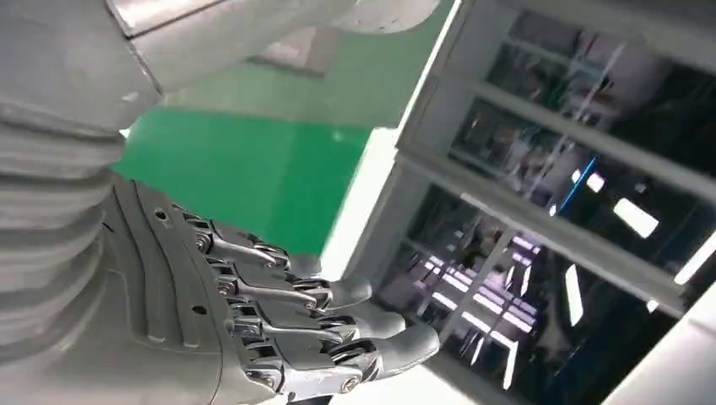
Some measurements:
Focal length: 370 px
Is point 376,42 less than 20 centimetres out from the lens?
Options: Yes | No
No
